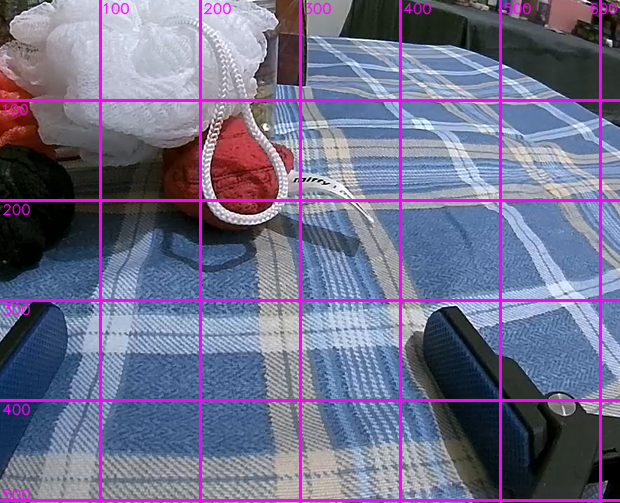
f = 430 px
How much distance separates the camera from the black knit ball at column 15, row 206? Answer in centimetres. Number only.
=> 10.9
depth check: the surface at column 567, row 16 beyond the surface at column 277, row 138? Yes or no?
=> Yes
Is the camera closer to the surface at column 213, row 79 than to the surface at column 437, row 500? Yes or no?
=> No
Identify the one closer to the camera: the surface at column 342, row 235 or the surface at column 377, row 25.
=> surface at column 342, row 235
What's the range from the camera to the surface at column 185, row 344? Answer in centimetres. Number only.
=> 10.9
